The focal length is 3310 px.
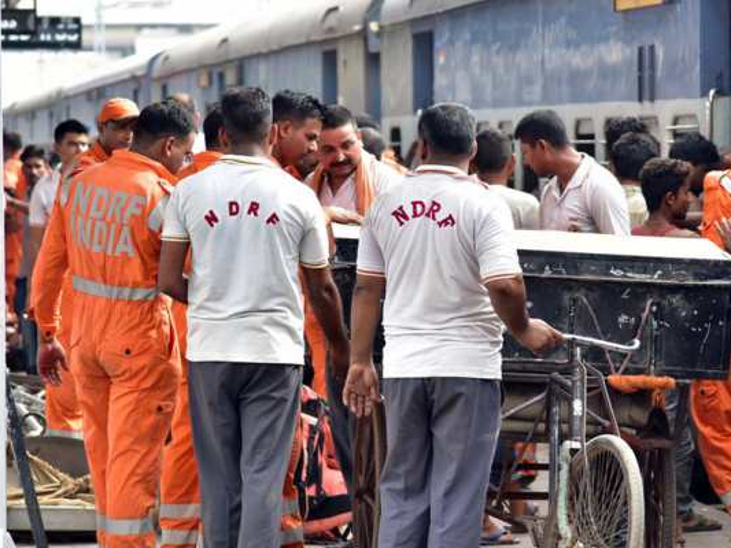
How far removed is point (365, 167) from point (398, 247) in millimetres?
3965

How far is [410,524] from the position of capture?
34.3ft

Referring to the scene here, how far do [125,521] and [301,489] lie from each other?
1.44 metres

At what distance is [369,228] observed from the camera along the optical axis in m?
10.5

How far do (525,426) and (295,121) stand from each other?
2042 mm

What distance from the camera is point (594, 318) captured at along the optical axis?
1085 centimetres

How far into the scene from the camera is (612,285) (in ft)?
35.8

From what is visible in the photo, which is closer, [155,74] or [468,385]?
[468,385]

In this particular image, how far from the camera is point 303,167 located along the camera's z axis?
14.2 meters

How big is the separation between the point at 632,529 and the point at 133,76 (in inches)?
1563

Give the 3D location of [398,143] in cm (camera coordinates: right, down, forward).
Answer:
(26, -103, 2594)

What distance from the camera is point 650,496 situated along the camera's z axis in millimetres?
11517

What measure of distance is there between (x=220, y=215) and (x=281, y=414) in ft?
2.26

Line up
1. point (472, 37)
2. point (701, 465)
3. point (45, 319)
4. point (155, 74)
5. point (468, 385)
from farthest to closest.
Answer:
point (155, 74)
point (472, 37)
point (701, 465)
point (45, 319)
point (468, 385)

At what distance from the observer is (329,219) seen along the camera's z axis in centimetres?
1316

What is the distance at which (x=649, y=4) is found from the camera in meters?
17.6

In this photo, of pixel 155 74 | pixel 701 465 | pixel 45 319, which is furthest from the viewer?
pixel 155 74

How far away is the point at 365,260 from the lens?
10.6 meters

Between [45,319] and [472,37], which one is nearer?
[45,319]

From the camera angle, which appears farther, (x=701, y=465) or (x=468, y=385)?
(x=701, y=465)

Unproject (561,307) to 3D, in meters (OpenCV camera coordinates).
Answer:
(0.65, 0.11, 10.95)

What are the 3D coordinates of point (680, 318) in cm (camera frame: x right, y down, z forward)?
(104, 15, 1091)

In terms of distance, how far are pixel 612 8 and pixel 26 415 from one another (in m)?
4.37
